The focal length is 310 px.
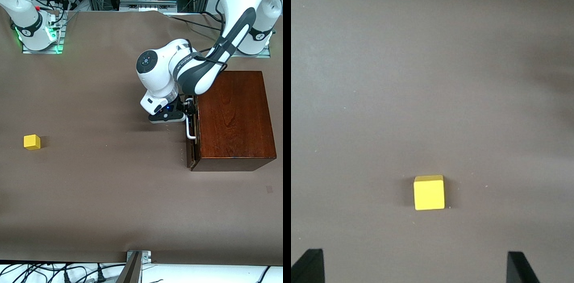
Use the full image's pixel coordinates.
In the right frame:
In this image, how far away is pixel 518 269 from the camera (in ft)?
0.415

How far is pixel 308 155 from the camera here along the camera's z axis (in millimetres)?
575

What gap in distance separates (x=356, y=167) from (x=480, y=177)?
0.747 ft

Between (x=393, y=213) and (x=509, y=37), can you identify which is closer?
(x=509, y=37)

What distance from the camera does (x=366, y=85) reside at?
55.9cm

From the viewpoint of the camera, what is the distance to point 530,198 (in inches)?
22.29

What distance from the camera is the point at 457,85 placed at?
1.815ft

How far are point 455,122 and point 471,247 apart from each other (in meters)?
0.235

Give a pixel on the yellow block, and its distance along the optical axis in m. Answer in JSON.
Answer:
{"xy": [429, 192], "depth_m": 0.521}

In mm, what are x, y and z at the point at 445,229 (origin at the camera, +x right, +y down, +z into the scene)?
(24, 164, 578)

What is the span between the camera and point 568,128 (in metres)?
0.552

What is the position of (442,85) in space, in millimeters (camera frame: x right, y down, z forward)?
(17, -98, 554)

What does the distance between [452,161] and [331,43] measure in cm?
30.1

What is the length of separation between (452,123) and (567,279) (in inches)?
14.43

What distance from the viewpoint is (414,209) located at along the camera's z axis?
0.577 m

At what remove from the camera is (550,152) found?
1.828 ft
